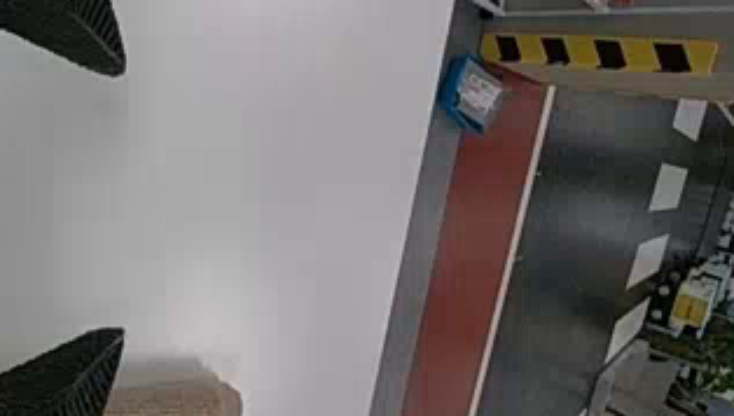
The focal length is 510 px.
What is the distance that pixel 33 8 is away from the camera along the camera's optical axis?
13.8cm

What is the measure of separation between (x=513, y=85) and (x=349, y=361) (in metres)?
2.248

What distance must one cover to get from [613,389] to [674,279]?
97.26 inches

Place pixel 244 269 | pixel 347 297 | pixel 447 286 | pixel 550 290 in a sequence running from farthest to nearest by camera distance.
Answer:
pixel 550 290
pixel 447 286
pixel 347 297
pixel 244 269

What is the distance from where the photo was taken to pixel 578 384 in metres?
5.233

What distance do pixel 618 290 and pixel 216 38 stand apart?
20.032 feet

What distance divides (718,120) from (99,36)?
10040mm

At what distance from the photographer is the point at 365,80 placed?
1.283 feet

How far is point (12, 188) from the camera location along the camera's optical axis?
0.219m

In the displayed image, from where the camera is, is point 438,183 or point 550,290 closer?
point 438,183

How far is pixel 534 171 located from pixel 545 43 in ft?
3.368

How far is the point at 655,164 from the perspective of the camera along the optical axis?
555.3cm

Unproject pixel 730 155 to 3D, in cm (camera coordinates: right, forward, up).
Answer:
(695.6, 1024.7, 101.9)

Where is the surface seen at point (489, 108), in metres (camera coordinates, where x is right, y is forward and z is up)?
(0.478, 2.032, 0.392)

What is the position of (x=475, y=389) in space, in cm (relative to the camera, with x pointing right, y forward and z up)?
(60.5, 291.7, -102.0)

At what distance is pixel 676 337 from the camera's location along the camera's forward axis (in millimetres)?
7789

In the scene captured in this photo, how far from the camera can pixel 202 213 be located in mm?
305

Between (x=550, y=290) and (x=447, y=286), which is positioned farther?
(x=550, y=290)

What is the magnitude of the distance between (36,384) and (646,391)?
9.514m

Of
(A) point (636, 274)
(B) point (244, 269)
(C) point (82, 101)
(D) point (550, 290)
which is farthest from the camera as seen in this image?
(A) point (636, 274)

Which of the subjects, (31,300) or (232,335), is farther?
(232,335)

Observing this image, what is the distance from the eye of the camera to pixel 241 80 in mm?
303

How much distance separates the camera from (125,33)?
24.1cm
